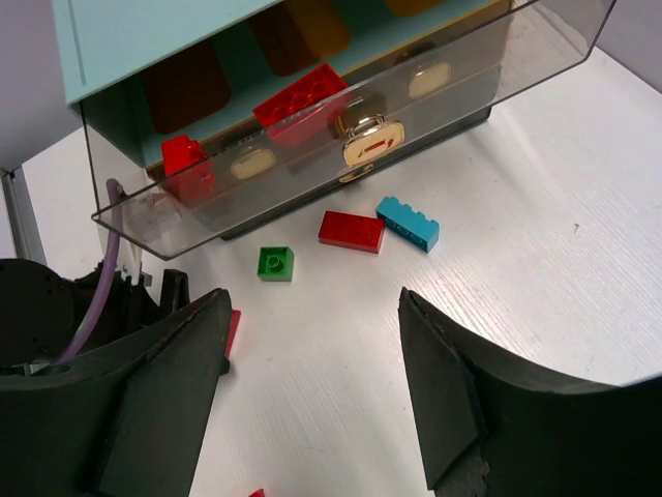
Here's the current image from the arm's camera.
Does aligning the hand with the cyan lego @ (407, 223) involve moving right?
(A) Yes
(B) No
A
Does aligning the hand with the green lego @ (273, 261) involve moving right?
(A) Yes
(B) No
B
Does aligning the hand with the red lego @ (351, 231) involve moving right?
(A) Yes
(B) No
A
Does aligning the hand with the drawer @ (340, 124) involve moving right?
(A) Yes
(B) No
A
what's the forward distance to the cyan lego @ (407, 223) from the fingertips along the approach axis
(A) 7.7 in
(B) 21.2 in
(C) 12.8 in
A
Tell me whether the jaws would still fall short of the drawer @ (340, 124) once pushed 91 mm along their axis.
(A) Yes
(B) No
A
